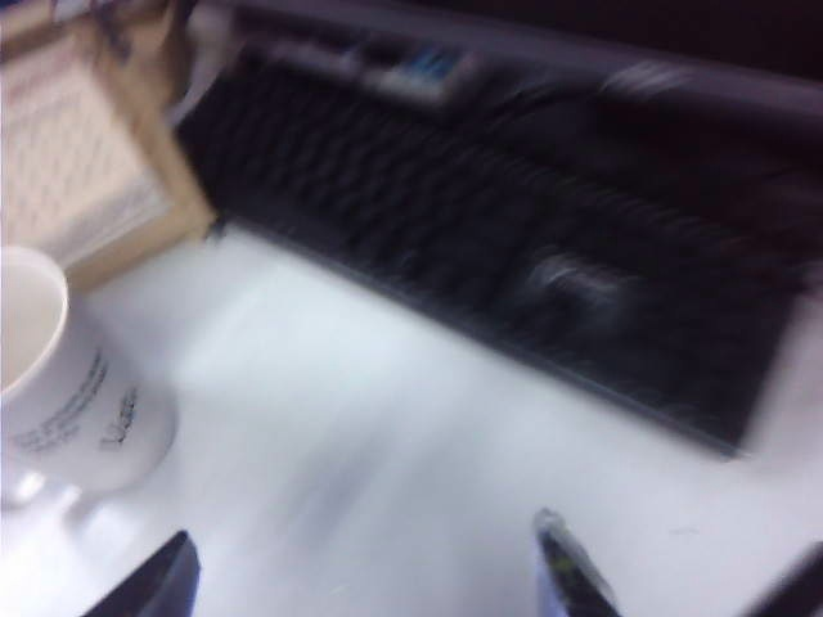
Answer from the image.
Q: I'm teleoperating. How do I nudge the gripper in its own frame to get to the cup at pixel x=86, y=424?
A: Left by 147 mm, down by 107 mm and forward by 138 mm
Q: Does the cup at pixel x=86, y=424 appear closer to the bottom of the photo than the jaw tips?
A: No
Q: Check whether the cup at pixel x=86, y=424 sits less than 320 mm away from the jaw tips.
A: Yes
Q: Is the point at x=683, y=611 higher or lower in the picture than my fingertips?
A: Lower
